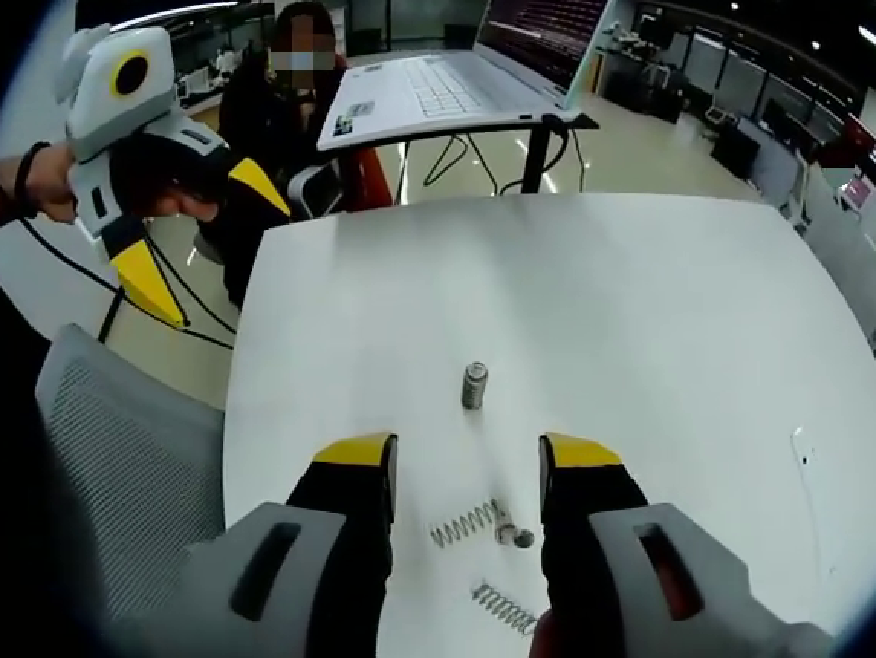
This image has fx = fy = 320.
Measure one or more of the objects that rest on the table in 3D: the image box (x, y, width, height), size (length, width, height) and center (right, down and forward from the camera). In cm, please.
- metal cylinder: [462, 361, 26, 49]; [1.3, 1.3, 5.8]; [2.4, 4.4, 22.8] cm

